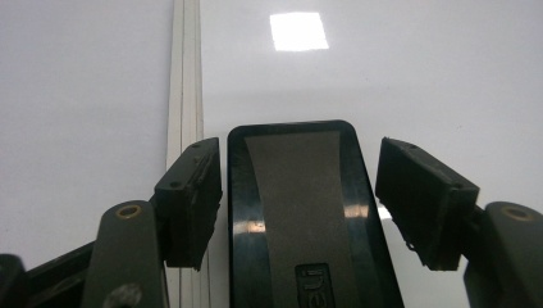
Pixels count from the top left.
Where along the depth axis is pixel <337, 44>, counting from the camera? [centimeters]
Looks like 17.8 cm.
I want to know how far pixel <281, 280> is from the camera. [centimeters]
Somewhere near 7.8 cm.
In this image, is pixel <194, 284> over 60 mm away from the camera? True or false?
true
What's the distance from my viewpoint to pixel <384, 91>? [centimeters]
Maybe 15.9 cm.
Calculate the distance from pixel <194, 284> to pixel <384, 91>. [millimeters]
Looks like 138 mm.
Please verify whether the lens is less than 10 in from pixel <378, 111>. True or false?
true
